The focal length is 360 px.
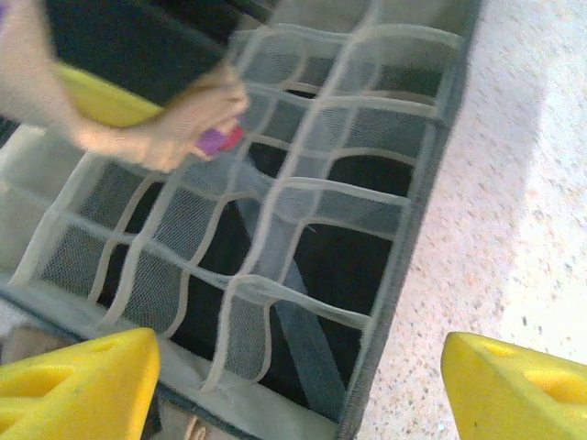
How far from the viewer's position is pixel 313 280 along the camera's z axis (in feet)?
0.894

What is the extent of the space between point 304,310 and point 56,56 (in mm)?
210

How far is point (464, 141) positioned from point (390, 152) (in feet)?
0.210

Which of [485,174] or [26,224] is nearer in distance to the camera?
[485,174]

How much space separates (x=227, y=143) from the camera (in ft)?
0.531

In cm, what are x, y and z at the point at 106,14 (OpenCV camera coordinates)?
(-5.8, -6.3, 10.9)

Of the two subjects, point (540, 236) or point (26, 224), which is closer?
point (540, 236)

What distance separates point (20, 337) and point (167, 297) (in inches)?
6.03

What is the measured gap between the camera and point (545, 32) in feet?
1.054

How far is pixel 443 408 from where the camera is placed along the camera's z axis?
22.0cm

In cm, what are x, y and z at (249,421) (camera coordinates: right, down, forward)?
(-2.0, 9.3, 16.3)

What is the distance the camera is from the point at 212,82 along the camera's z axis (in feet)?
0.472

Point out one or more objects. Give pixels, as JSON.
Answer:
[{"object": "mesh cells", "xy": [275, 229]}]

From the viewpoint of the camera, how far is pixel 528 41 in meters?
0.321

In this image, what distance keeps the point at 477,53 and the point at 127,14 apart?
326mm

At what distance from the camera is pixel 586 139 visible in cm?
27.0

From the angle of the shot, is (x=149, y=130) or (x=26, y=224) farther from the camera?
(x=26, y=224)

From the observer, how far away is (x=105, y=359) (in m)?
0.074
